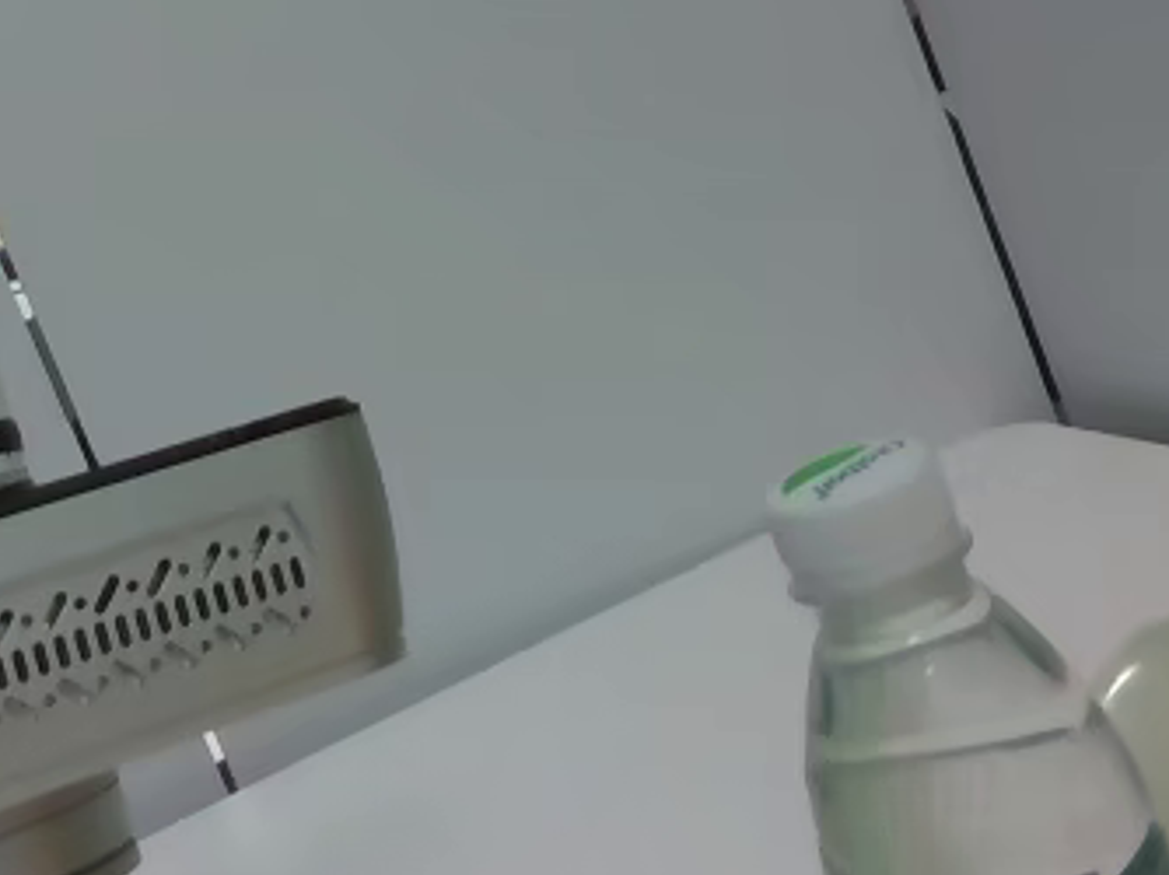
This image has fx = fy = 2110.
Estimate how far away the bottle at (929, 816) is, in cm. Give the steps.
Physical size ≈ 5.7 cm
Edges: (821, 856), (1123, 745)
Apparent size = √((1123 - 821)² + (856 - 745)²) = 322 px
Distance = focal length · physical size / apparent size = 2110 · 5.7 / 322 = 37.4 cm
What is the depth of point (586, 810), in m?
0.73
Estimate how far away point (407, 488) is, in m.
0.90
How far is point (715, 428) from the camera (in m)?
0.93
